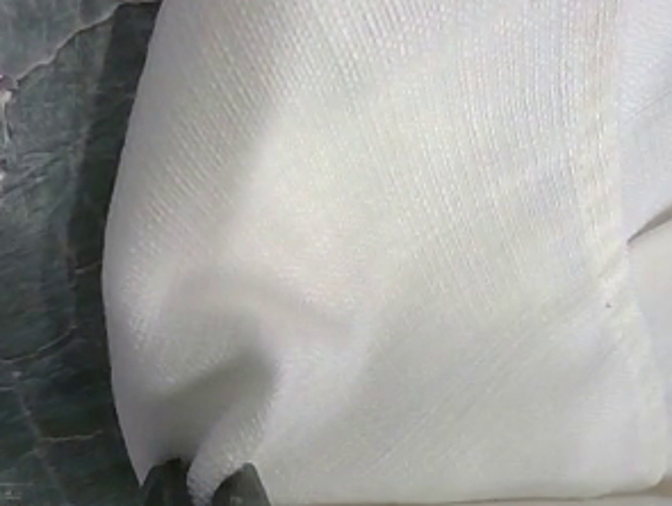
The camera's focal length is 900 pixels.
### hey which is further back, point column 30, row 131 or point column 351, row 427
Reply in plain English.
The farther one is point column 351, row 427.

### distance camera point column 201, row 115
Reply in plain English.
I'd say 0.119 m.

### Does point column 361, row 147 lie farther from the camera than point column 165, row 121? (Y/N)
Y

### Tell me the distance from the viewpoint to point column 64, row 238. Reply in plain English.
It's 0.120 m away.

